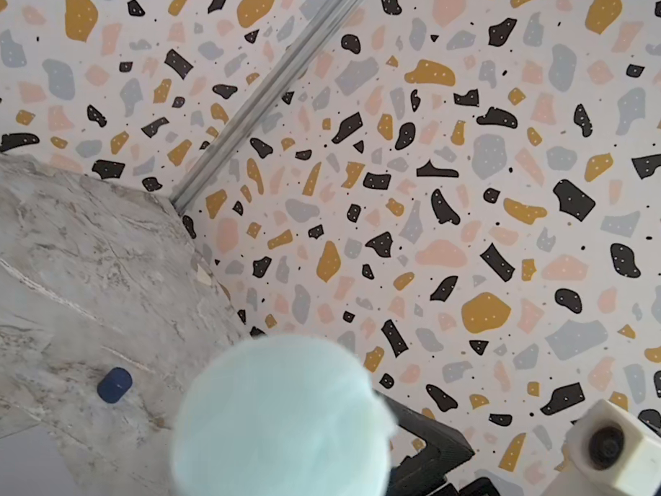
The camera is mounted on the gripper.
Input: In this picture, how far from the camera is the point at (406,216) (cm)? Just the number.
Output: 77.6
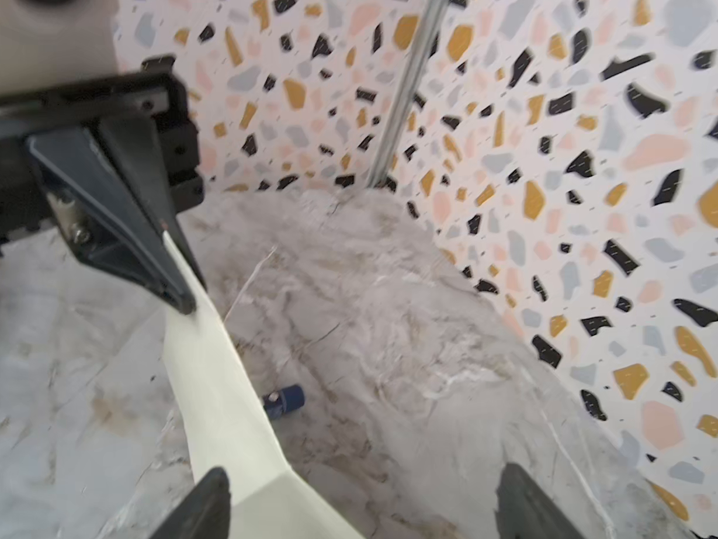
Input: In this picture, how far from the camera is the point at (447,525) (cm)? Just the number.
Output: 42.0
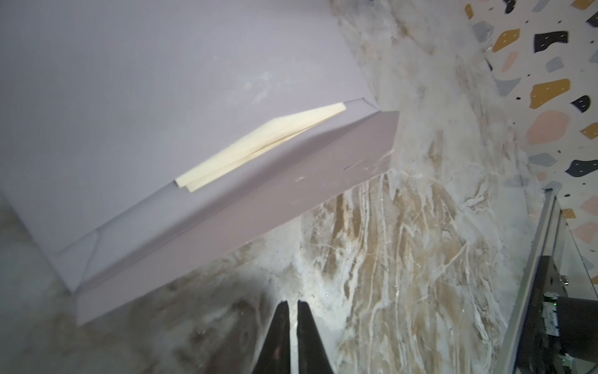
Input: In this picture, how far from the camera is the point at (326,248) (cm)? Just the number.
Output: 13.1
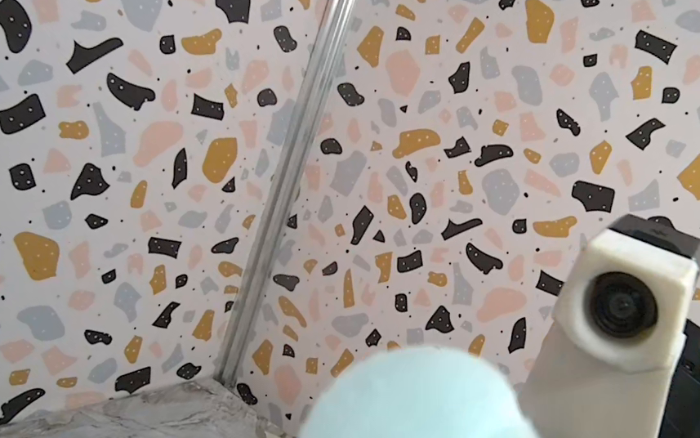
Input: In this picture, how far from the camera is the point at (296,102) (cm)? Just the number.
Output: 89.4
